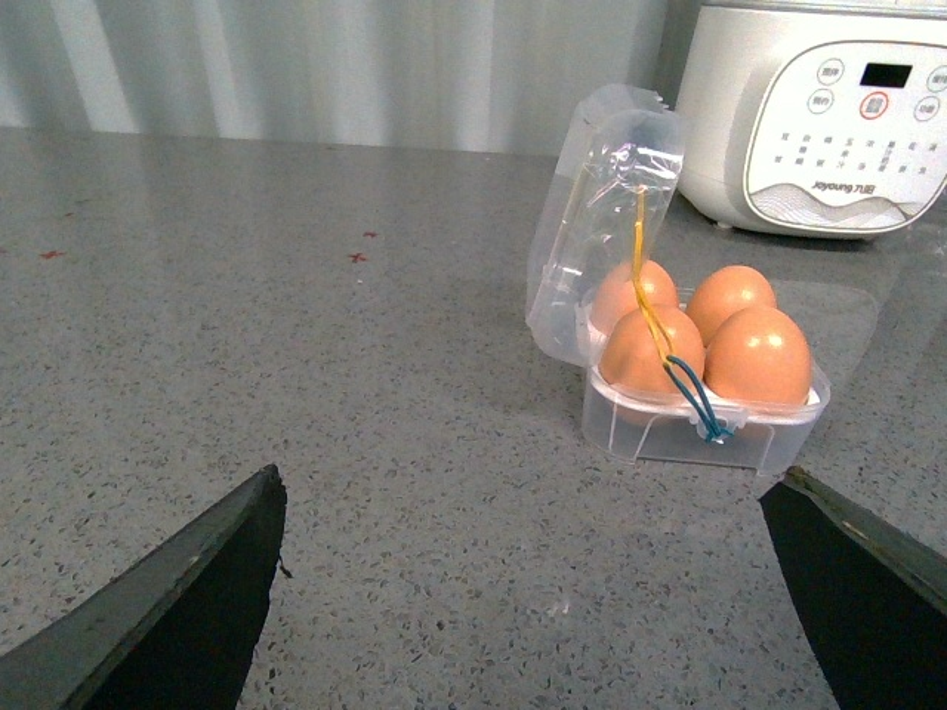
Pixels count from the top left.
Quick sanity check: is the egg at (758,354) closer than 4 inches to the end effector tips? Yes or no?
No
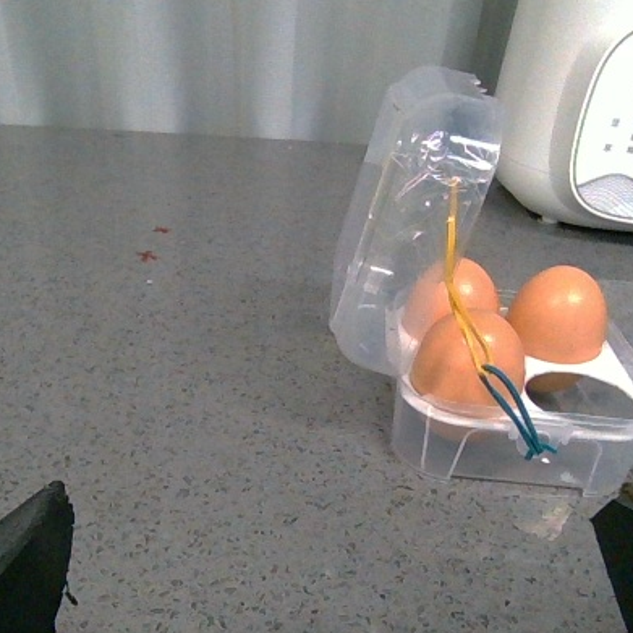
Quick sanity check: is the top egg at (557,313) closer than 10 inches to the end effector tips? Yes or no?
Yes
